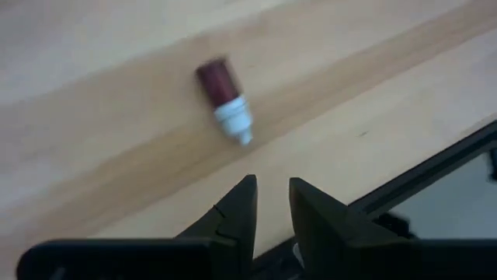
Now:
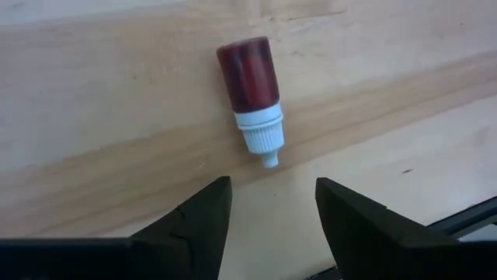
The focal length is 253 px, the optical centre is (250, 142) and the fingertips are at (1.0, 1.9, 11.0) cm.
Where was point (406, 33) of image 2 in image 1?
[327, 32]
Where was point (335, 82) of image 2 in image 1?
[284, 76]
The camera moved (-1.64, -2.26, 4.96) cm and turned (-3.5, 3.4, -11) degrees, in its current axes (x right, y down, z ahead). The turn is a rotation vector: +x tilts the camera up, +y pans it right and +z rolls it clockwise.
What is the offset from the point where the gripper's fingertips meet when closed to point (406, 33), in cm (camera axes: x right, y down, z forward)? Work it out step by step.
In image 1: (327, 32)
Lens distortion: small
With the camera's turn undone = (327, 32) rotated by (3.5, -3.4, 11) degrees = (334, 31)
Parallax in x = 334 - 406 = -72 px
Pixels from centre = 334 - 250 = 84 px
Depth = (focal length * move right - pixels from centre * move ahead) / parallax = (253 * (-1.64) - 84 * 4.96) / (-72) = (-414.92 - 416.64) / (-72) = -831.56 / (-72) = 11.5 cm
Right of the camera ≈ 7.2 cm
Down from the camera ≈ -5.1 cm
From the fingertips = (right, down, depth) - fingertips = (7.2, -5.1, 11.5) - (1.0, 1.9, 11.0) = (6.2, -7.0, 0.5) cm
Between the fingers? no
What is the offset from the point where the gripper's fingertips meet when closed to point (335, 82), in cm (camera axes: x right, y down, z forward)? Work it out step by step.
In image 1: (284, 76)
Lens distortion: small
With the camera's turn undone = (284, 76) rotated by (3.5, -3.4, 11) degrees = (283, 66)
Parallax in x = 283 - 335 = -52 px
Pixels from centre = 283 - 250 = 33 px
Depth = (focal length * move right - pixels from centre * move ahead) / parallax = (253 * (-1.64) - 33 * 4.96) / (-52) = (-414.92 - 163.68) / (-52) = -578.6 / (-52) = 11.1 cm
Right of the camera = (x - centre x) * depth / focal length = (335 - 250) * 11.1 / 253 = 3.7 cm
Down from the camera = (y - centre y) * depth / focal length = (82 - 142) * 11.1 / 253 = -2.6 cm
From the fingertips = (right, down, depth) - fingertips = (3.7, -2.6, 11.1) - (1.0, 1.9, 11.0) = (2.7, -4.5, 0.1) cm
Between the fingers? no
